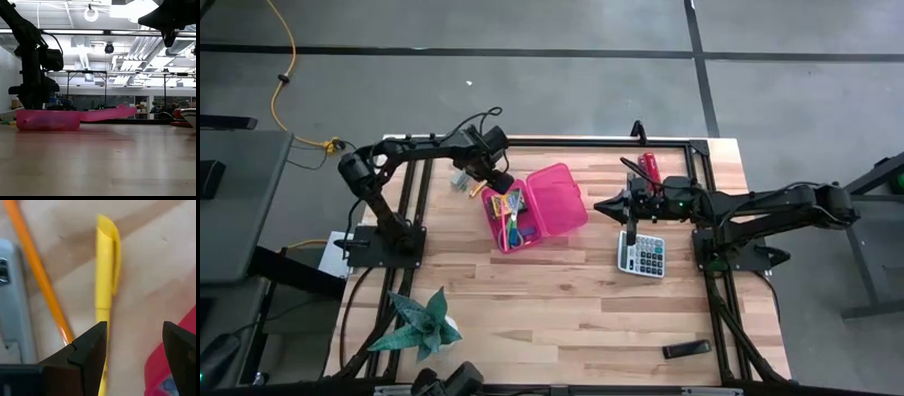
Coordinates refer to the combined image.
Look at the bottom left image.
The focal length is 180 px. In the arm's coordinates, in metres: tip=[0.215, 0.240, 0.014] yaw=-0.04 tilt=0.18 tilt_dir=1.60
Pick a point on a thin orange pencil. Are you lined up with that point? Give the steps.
Thin orange pencil: pixel (39, 271)
Where the gripper would land: (135, 319)
Gap right in the picture: about -0.071 m
Gap up in the picture: about 0.036 m
Picture right, in the arm's axes = (cos(yaw), sin(yaw)) = (cos(-0.04), sin(-0.04)) = (0.999, -0.040)
Picture up, in the arm's axes = (-sin(yaw), cos(yaw)) = (0.040, 0.999)
Move = gap right * picture right + gap up * picture up = -0.071 * (0.999, -0.040) + 0.036 * (0.040, 0.999) = (-0.069, 0.039) m
Goal = tip + move = (0.215, 0.240) + (-0.069, 0.039) = (0.146, 0.279) m
Distance to move = sqrt((-0.069)^2 + 0.039^2) = 0.079 m
Lined up (within 0.02 m)? 0.079 >= 0.02, so no
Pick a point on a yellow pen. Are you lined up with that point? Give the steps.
Yellow pen: pixel (106, 281)
Where the gripper would land: (135, 319)
Gap right in the picture: about -0.022 m
Gap up in the picture: about 0.028 m
Picture right, in the arm's axes = (cos(yaw), sin(yaw)) = (cos(-0.04), sin(-0.04)) = (0.999, -0.040)
Picture up, in the arm's axes = (-sin(yaw), cos(yaw)) = (0.040, 0.999)
Move = gap right * picture right + gap up * picture up = -0.022 * (0.999, -0.040) + 0.028 * (0.040, 0.999) = (-0.021, 0.029) m
Goal = tip + move = (0.215, 0.240) + (-0.021, 0.029) = (0.194, 0.269) m
Distance to move = sqrt((-0.021)^2 + 0.029^2) = 0.036 m
Lined up (within 0.02 m)? 0.036 >= 0.02, so no
